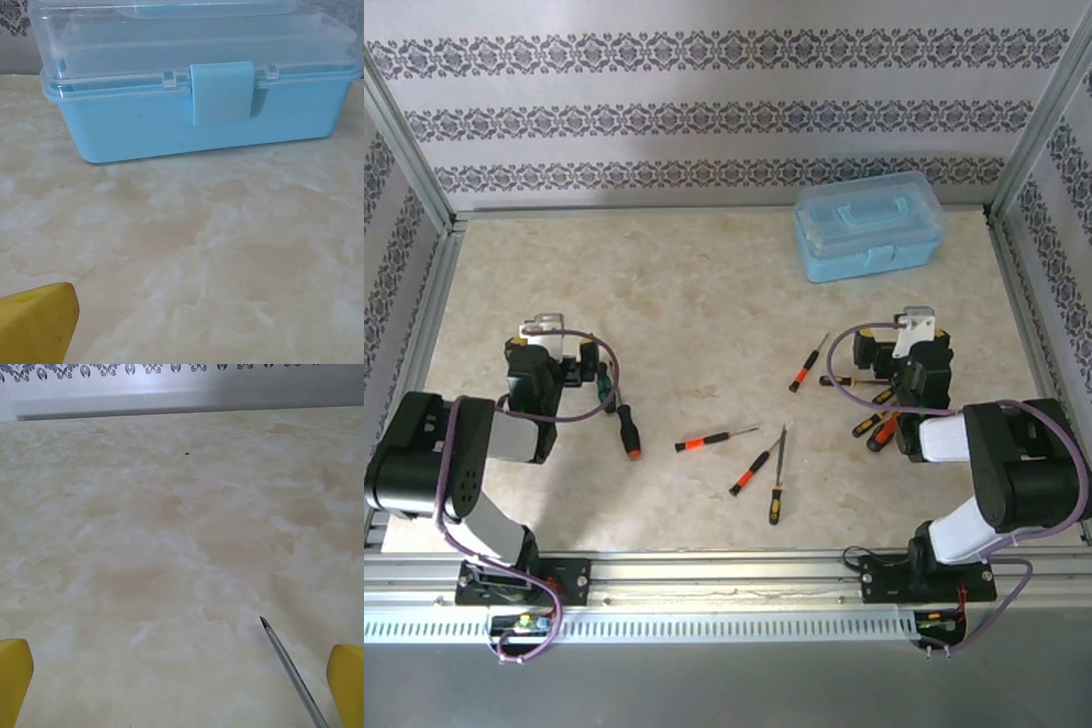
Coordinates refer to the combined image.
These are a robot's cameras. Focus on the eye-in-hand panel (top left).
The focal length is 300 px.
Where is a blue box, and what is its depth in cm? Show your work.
Location: (201, 114)
Edges: (41, 81), (353, 81)
Span in the image = 353 − 41 = 312 px
Real span ≈ 25.3 cm
Distance from the camera = focal length × real span ÷ span in the image = 300 × 25.3 ÷ 312 = 24.3 cm
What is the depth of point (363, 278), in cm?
19.4
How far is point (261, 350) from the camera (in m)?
0.161
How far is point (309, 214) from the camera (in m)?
0.232
